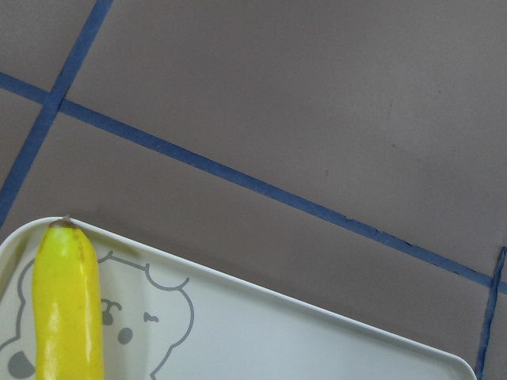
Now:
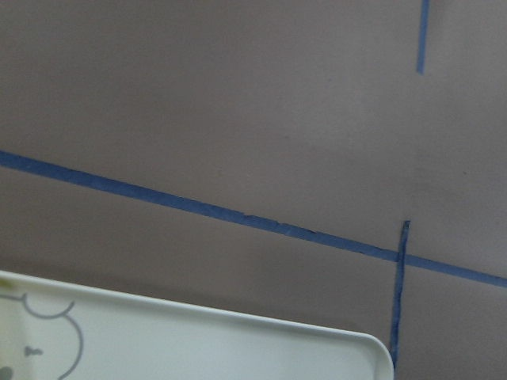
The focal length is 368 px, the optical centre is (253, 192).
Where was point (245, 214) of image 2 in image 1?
[347, 218]
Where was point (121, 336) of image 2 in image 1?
[226, 316]
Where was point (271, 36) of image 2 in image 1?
[388, 45]
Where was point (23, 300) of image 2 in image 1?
[146, 269]
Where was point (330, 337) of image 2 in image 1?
[418, 352]
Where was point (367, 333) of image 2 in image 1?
[454, 354]
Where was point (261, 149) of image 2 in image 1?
[369, 155]
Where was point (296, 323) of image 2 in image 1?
[387, 332]
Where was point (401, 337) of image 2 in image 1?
[486, 365]
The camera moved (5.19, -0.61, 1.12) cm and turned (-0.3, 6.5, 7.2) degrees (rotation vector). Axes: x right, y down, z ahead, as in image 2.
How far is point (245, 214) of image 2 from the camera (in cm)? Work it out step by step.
Same point in image 1: (347, 218)
Lens distortion: small
With the camera's turn undone = (347, 218) rotated by (0.3, -6.5, -7.2) degrees = (306, 206)
Disparity in x = 306 - 245 = 61 px
Pixels from centre = 306 - 253 = 53 px
Depth = (focal length * move right - pixels from centre * move ahead) / disparity = (368 * 5.19 - 53 * 1.12) / 61 = (1909.92 - 59.36) / 61 = 1850.56 / 61 = 30.3 cm
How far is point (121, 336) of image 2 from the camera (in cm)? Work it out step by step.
Same point in image 1: (226, 316)
Lens distortion: small
With the camera's turn undone = (226, 316) rotated by (0.3, -6.5, -7.2) degrees = (200, 320)
Disparity in x = 200 - 121 = 79 px
Pixels from centre = 200 - 253 = -53 px
Depth = (focal length * move right - pixels from centre * move ahead) / disparity = (368 * 5.19 - (-53) * 1.12) / 79 = (1909.92 - (-59.36)) / 79 = 1969.28 / 79 = 24.9 cm
